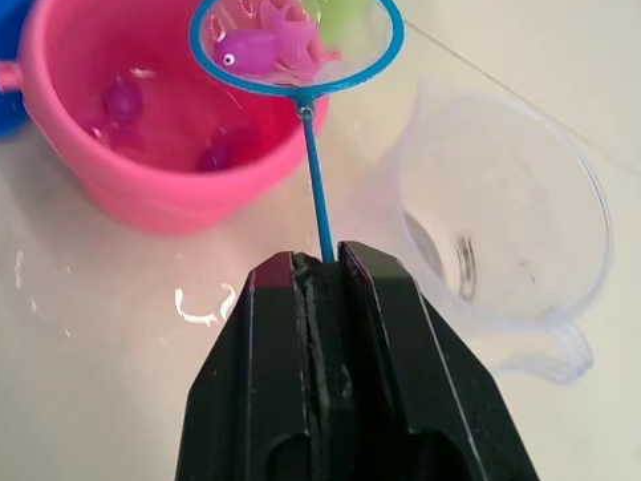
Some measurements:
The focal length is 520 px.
[request] is point <64, 336> further away than 10 centimeters from cam
(Y/N)
[reply] Y
[request] Are the camera and point <40, 334> separated by more than 10 centimeters? (Y/N)
[reply] Y
[request] distance camera point <435, 33>
Report lengths in centimetres. Just the number.
[reply] 36.3
